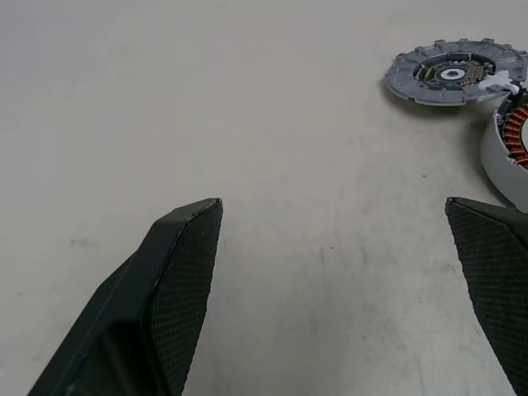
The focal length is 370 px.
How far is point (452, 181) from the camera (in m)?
0.21
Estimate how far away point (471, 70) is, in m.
0.25
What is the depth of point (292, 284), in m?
0.18
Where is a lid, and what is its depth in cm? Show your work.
Position in the image: (443, 73)
Endpoints: (387, 72), (526, 72)
Apparent size = 526 - 387 = 139 px
Actual size: about 8.7 cm
Depth = focal length * actual size / apparent size = 370 * 8.7 / 139 = 23.2 cm
